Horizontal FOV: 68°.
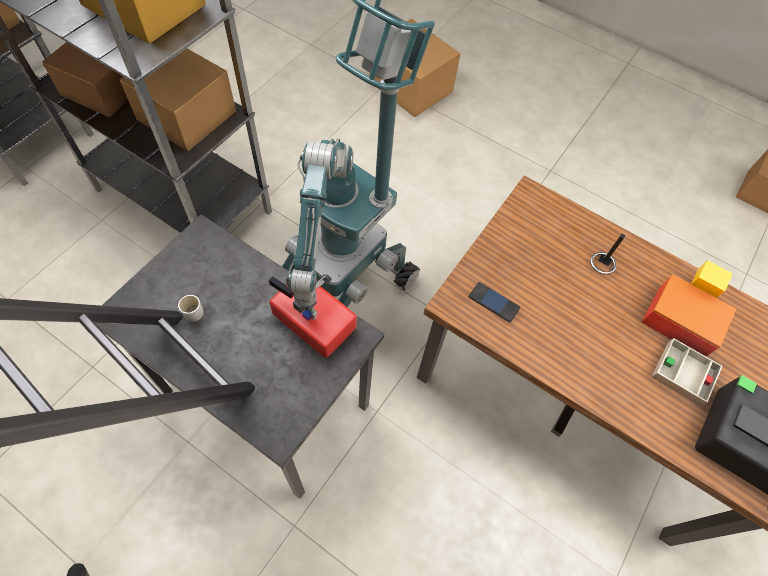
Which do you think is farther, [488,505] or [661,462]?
[488,505]

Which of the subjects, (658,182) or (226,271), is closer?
(226,271)

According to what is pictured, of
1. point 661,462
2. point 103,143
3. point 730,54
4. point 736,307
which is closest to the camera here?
point 661,462

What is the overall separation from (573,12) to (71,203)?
11.697ft

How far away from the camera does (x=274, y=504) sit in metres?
2.413

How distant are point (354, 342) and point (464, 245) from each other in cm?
134.6

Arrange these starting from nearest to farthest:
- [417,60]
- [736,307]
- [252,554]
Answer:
[417,60]
[736,307]
[252,554]

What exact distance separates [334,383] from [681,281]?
1.293m

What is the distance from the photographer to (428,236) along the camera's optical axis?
312.5 cm

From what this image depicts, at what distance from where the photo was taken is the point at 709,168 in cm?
348.0

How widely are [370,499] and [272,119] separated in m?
2.283

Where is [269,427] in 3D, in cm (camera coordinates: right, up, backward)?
(-35.9, -43.7, -179.1)

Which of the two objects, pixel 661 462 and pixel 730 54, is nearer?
pixel 661 462

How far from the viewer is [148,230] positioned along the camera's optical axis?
3.049 meters

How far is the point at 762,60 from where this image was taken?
3625 millimetres

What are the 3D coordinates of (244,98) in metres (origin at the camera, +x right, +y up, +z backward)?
(-0.591, 0.802, -2.420)

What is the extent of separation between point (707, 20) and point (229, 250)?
3.428m

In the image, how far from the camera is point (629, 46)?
4.004m

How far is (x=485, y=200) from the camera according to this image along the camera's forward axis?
3.268 metres

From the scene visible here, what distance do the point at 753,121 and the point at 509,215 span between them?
2.480m

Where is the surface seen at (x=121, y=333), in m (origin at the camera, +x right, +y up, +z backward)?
(-0.881, -0.153, -1.919)

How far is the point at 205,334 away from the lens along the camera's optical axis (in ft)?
6.343

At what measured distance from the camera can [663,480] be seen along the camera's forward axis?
254.8 centimetres
